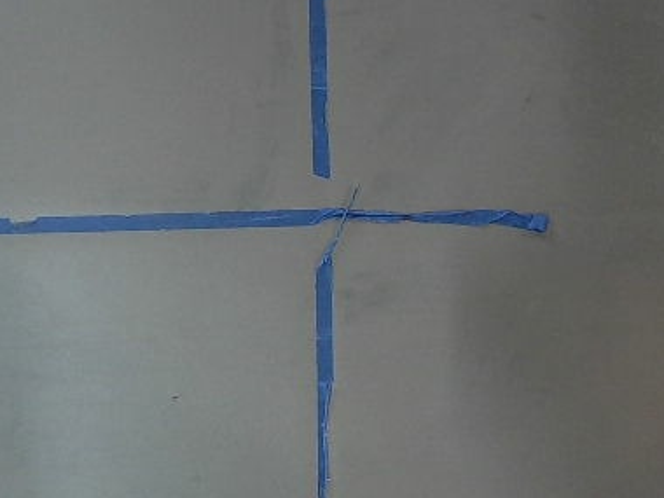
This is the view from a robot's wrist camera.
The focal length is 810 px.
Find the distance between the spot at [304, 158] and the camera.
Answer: 19.2 inches.
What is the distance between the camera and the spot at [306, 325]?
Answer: 19.4 inches.
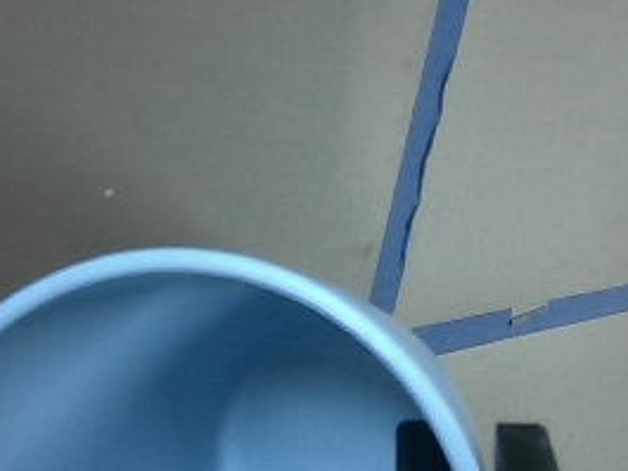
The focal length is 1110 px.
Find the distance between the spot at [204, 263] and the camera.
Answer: 6.0 inches.
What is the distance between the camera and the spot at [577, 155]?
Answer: 11.7 inches.
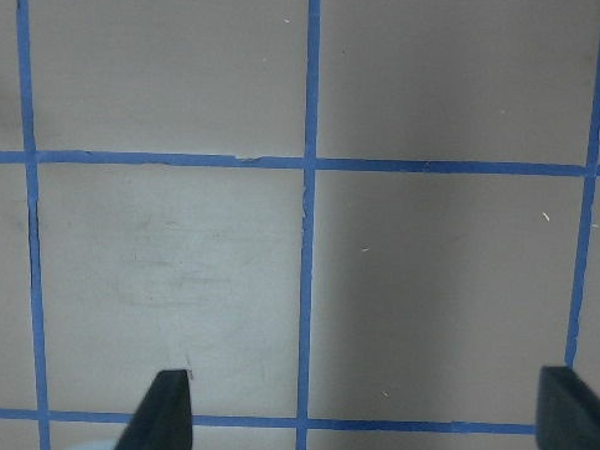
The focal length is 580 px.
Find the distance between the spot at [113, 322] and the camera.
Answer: 20.5 inches.
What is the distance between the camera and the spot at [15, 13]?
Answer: 19.1 inches.
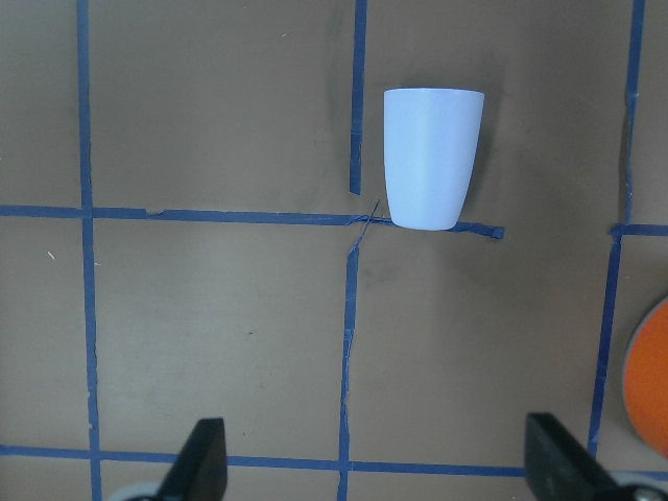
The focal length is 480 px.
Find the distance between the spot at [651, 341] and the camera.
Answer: 16.7 inches.
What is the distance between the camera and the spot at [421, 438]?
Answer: 18.2 inches.
